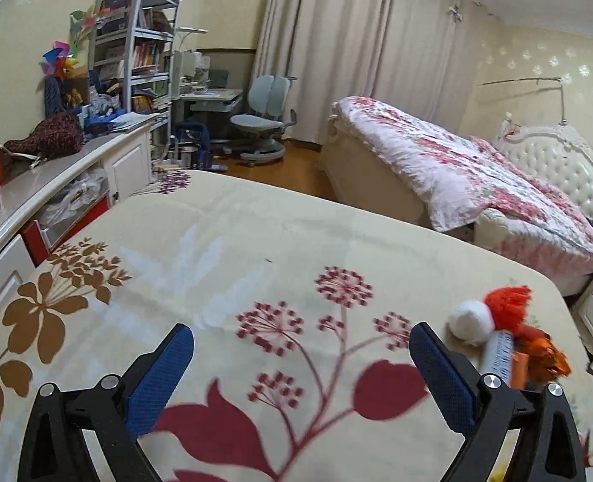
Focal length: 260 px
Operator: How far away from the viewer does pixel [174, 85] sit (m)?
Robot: Approx. 1.478 m
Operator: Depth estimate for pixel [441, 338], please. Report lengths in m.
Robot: Approx. 0.209 m
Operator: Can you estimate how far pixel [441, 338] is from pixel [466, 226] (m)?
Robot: Approx. 0.506 m
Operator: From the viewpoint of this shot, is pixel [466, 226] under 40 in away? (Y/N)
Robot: Y
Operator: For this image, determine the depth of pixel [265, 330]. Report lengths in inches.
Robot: Approx. 7.7 in
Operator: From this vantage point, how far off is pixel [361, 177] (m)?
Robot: Approx. 1.445 m
